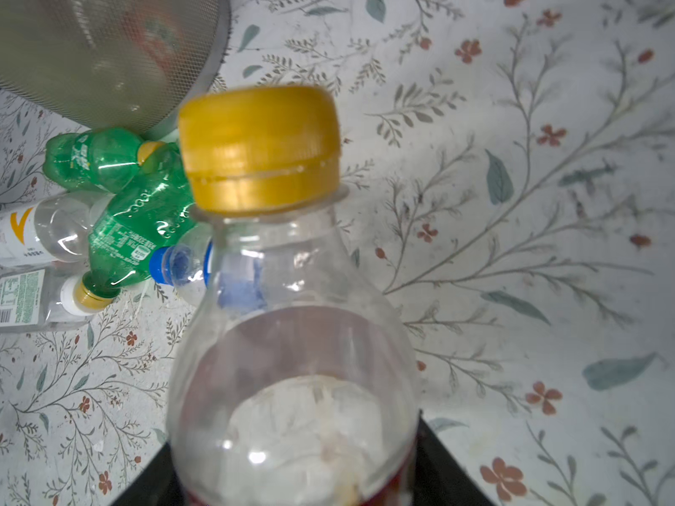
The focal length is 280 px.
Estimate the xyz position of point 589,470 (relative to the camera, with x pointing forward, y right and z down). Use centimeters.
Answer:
(15.7, 12.2, 10.0)

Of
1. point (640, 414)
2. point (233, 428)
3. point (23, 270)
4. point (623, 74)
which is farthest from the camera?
point (23, 270)

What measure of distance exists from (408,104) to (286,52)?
131 millimetres

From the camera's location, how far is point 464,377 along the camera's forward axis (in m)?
0.178

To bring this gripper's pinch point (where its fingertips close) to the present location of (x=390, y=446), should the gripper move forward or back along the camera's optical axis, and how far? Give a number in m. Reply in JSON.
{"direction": "back", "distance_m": 0.034}

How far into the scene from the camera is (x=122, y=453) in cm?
24.6

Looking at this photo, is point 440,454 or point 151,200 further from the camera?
point 151,200

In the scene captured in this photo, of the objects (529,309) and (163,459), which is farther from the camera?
(529,309)

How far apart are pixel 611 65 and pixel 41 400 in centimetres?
57.2

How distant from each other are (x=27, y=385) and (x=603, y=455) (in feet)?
1.734

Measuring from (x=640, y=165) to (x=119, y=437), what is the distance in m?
0.429

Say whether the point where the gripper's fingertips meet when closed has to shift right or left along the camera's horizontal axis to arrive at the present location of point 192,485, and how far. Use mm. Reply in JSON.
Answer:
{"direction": "left", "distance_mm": 19}

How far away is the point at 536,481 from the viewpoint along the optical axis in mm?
161

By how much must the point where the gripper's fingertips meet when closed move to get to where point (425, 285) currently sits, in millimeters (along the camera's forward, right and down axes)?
(98, 67, -29)

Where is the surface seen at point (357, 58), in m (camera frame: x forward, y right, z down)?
(0.234, 0.015, -0.151)

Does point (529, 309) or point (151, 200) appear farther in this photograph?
point (151, 200)

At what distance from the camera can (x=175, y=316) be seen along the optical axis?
25.2cm

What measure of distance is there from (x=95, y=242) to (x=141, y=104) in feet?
0.455

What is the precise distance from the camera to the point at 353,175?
0.720 feet

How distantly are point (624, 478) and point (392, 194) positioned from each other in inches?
7.00

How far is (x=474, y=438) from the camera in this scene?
0.172m

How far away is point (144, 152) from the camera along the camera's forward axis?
0.770 feet

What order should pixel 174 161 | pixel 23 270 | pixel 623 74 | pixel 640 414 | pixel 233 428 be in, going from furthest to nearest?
pixel 23 270, pixel 174 161, pixel 623 74, pixel 640 414, pixel 233 428

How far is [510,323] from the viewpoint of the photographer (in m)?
0.175

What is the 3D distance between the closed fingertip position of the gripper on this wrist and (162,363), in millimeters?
221

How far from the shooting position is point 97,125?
25.7 cm

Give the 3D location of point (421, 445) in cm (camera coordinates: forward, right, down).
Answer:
(7.5, 2.1, 4.5)
